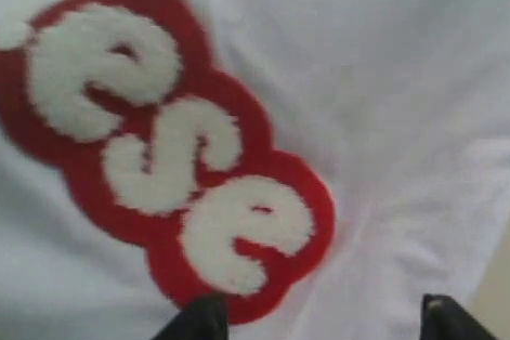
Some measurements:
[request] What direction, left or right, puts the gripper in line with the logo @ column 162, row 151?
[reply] Left
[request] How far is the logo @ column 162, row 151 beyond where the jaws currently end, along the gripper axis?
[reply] 72mm
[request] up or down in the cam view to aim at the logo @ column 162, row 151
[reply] Up
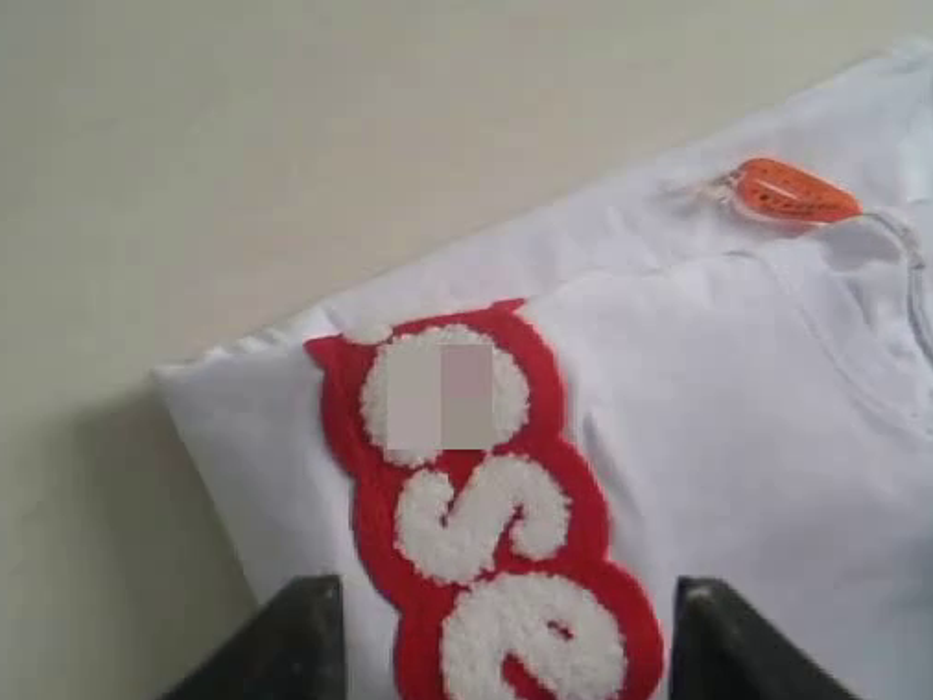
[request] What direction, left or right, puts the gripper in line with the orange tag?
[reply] Right
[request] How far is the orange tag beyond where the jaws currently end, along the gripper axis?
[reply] 263mm
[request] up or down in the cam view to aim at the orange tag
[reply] Up
